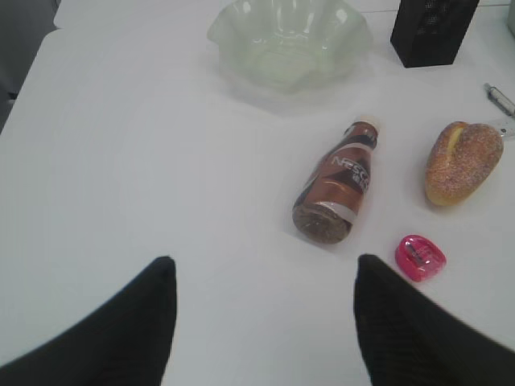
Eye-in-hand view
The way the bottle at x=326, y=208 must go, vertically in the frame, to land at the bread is up.
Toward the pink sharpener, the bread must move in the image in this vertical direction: down.
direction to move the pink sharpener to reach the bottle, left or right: left
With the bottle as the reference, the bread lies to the right in the picture.
